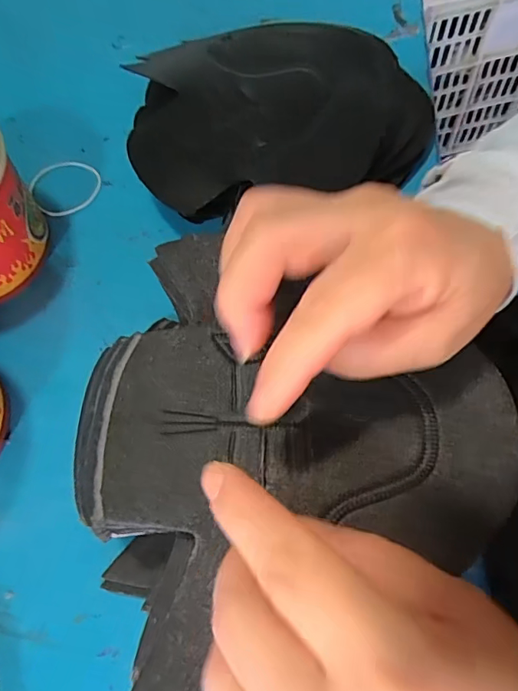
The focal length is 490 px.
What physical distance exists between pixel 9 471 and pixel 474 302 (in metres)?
0.27

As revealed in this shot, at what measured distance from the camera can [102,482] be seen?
216 millimetres

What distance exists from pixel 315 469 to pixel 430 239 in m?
0.10

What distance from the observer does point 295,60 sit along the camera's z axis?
14.41 inches

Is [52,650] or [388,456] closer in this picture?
[388,456]

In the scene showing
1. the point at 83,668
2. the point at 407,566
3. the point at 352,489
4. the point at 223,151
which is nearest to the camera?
the point at 407,566

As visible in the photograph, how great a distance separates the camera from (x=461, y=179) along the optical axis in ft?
0.73

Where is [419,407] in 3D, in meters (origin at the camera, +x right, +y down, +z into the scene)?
(0.071, 0.028, 0.217)

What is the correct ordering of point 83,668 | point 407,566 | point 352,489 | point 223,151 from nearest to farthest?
point 407,566
point 352,489
point 83,668
point 223,151

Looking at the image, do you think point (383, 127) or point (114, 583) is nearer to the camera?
point (114, 583)

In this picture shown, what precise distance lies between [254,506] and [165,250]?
0.561ft

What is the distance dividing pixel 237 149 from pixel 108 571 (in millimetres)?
278

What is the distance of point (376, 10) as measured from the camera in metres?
0.45

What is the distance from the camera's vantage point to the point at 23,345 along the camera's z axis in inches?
12.50

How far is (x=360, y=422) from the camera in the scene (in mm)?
215

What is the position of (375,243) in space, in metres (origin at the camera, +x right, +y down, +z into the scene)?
(0.039, -0.034, 0.164)

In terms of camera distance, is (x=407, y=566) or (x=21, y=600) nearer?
(x=407, y=566)

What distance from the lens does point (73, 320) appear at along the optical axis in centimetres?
32.4

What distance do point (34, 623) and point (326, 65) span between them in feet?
1.34

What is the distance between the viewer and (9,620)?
254 millimetres

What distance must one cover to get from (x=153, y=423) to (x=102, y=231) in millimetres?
188

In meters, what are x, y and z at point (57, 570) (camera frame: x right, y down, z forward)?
(-0.109, 0.121, 0.263)

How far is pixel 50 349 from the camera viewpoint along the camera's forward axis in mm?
315
